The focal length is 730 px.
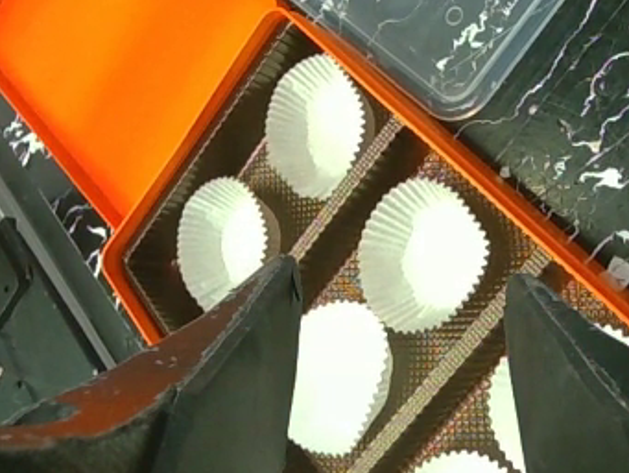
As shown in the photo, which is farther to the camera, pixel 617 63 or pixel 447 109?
pixel 447 109

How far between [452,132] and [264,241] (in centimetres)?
12.4

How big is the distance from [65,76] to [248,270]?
0.284 m

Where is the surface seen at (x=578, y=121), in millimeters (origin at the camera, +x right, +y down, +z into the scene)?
(135, -59, 355)

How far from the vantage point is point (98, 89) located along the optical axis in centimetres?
57.9

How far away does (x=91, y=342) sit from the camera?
56.3cm

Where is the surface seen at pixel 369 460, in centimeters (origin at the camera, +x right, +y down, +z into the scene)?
(2.7, 10.8, 35.4)

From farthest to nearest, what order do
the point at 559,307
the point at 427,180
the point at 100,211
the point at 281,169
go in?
the point at 100,211 → the point at 281,169 → the point at 427,180 → the point at 559,307

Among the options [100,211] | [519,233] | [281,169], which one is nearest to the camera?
[519,233]

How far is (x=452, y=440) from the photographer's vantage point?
0.348 metres

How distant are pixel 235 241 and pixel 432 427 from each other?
162 millimetres

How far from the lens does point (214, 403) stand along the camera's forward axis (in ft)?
0.298

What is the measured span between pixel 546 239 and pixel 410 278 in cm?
8.2

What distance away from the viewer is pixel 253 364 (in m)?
0.110

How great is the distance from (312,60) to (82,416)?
1.200ft

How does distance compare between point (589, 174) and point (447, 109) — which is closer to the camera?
point (589, 174)

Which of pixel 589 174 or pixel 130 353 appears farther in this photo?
pixel 130 353

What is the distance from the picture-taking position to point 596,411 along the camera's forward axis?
76 millimetres

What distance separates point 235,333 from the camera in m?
0.107

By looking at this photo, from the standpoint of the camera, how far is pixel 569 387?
0.279 ft

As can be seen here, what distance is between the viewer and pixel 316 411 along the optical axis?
391 mm

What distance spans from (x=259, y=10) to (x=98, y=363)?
0.907 ft

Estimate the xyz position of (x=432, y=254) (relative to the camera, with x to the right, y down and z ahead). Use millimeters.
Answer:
(60, 9, 360)
